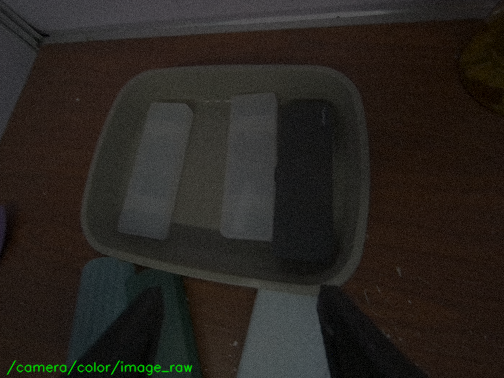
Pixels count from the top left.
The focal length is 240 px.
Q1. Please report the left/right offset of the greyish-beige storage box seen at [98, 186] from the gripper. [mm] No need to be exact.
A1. left 190 millimeters

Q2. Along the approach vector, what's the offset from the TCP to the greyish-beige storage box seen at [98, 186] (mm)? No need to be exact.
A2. 237 millimeters

